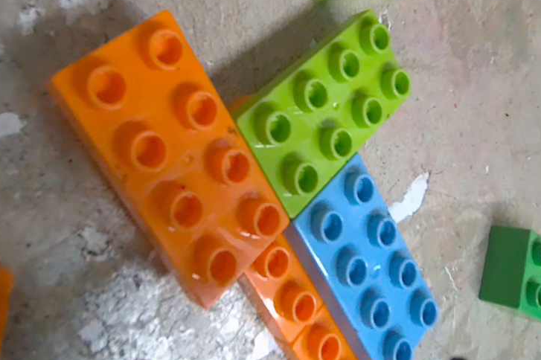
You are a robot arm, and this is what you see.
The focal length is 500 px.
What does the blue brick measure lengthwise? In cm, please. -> 6.0
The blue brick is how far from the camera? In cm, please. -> 15.0
